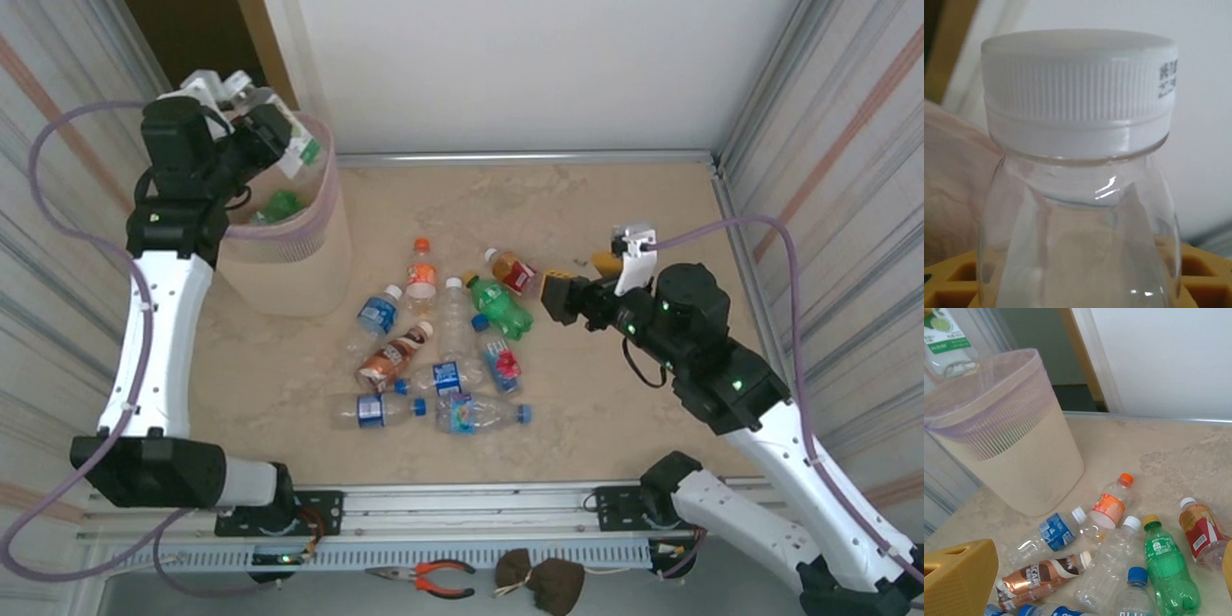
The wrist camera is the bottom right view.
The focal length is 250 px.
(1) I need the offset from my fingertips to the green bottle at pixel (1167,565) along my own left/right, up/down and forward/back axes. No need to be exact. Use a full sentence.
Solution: In the end effector's own frame, reaching the green bottle at pixel (1167,565) takes a move of 8 centimetres to the right, 22 centimetres down and 19 centimetres forward.
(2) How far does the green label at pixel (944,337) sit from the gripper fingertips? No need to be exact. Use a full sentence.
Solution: Measured from the fingertips, the green label at pixel (944,337) is 45 centimetres away.
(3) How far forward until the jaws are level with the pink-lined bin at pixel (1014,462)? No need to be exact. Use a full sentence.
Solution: To be level with the pink-lined bin at pixel (1014,462), the gripper must still advance 36 centimetres.
